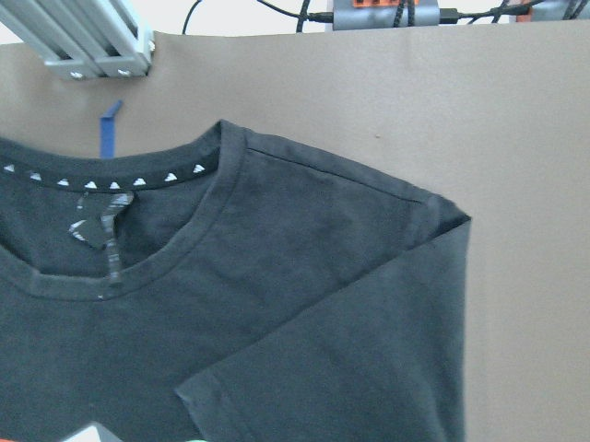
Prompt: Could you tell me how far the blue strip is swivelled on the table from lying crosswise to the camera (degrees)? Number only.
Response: 85

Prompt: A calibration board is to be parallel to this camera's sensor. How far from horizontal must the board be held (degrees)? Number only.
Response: 9

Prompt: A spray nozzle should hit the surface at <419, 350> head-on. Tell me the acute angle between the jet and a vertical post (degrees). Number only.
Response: 1

